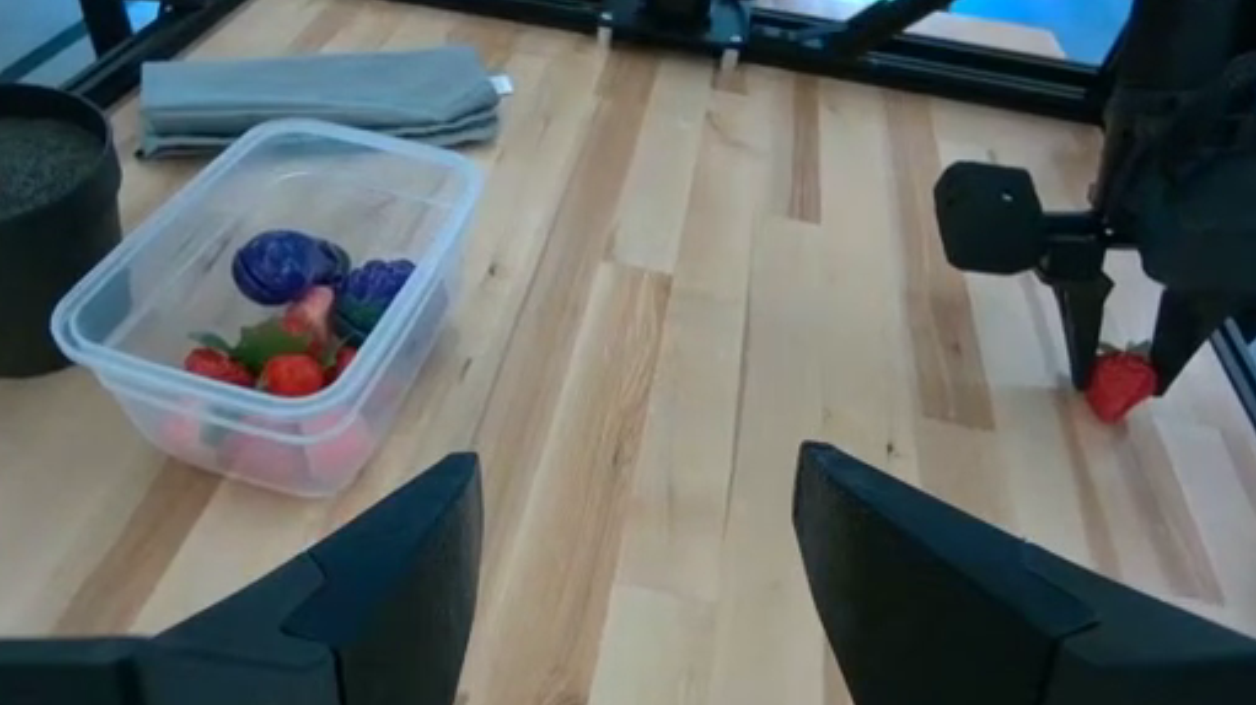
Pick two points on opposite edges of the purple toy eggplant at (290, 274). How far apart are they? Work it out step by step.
Actual span ≈ 3.4 cm
Endpoints: (290, 232), (290, 300)
Apparent span = 300 - 232 = 68 px
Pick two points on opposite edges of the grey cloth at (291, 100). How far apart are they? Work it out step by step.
Actual span ≈ 23.1 cm
Endpoints: (142, 106), (498, 94)
Apparent span = √((498 - 142)² + (106 - 94)²) = 356 px
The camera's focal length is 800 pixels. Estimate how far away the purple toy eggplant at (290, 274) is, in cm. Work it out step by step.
Depth = focal length × actual span / apparent span = 800 × 3.4 / 68 = 40.0 cm
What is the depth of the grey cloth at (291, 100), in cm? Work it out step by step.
Depth = focal length × actual span / apparent span = 800 × 23.1 / 356 = 51.9 cm
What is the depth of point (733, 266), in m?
0.48
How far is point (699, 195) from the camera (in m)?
0.53
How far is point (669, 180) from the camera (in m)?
0.54
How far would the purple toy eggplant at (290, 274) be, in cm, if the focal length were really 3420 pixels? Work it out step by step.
Depth = focal length × actual span / apparent span = 3420 × 3.4 / 68 = 171.0 cm
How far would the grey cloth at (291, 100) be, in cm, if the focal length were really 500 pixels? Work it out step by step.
Depth = focal length × actual span / apparent span = 500 × 23.1 / 356 = 32.4 cm
